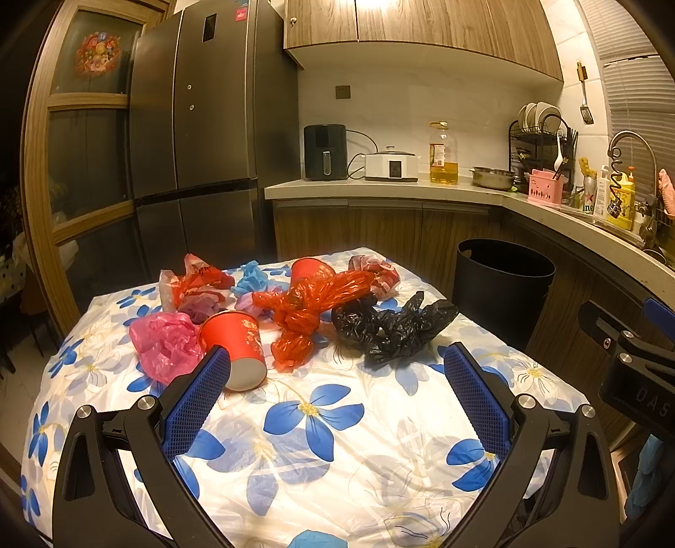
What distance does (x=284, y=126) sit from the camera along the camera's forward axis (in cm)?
115.5

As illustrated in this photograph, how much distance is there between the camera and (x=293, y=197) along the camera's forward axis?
3.352ft

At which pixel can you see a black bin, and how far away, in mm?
(502, 283), 381 mm

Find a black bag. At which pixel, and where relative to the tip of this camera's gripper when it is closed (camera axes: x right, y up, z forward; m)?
(392, 325), offset (0.069, -0.025, 0.177)

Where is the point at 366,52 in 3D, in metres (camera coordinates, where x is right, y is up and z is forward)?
(0.163, 1.172, 0.989)

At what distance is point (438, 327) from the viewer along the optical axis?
30.1cm

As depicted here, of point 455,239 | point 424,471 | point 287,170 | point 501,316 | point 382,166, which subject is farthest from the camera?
point 287,170

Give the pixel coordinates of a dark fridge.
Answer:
(198, 160)

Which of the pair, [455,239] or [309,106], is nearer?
[455,239]

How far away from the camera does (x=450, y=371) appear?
0.333 ft

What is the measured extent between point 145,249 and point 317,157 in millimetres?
1009

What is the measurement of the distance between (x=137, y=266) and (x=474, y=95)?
221.6 cm

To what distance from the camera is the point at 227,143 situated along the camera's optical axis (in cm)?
83.0

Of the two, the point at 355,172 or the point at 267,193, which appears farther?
the point at 355,172

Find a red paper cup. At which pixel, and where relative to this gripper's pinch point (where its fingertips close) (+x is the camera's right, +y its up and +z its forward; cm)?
(236,350), offset (-10.2, -4.2, 11.7)

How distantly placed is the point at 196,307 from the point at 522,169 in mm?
1750

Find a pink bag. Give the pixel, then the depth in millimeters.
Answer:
(163, 344), 249 millimeters

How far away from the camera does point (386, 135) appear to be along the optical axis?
1344 millimetres

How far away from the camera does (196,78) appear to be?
0.714 m

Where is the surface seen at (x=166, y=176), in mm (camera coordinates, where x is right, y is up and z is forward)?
(-747, 435, 909)

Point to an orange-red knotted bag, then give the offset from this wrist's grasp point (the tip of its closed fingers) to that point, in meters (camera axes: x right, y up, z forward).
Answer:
(312, 304), offset (-0.027, 0.001, 0.180)

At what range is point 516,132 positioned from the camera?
1131mm

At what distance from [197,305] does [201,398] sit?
1.089ft
